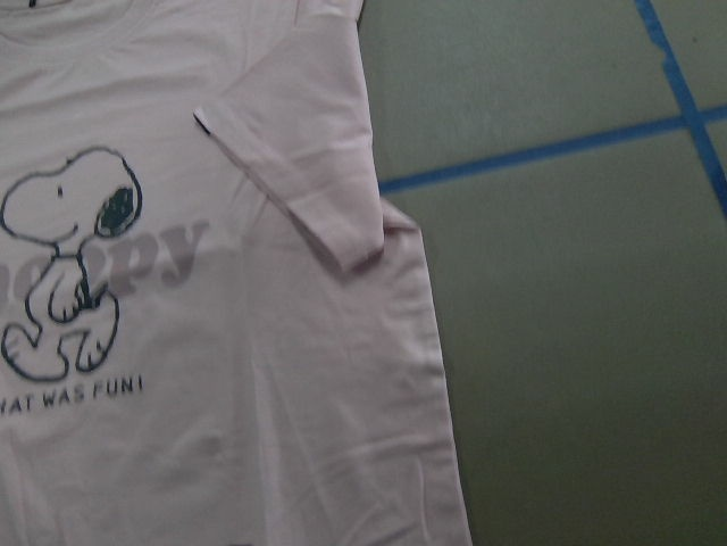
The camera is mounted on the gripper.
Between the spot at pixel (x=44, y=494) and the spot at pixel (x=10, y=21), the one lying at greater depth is the spot at pixel (x=10, y=21).
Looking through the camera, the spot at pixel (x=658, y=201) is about 0.319 m away.
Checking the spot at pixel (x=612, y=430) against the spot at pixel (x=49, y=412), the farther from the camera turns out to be the spot at pixel (x=49, y=412).
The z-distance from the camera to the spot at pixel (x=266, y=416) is 0.314 m.
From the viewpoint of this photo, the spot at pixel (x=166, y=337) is 0.339 m away.
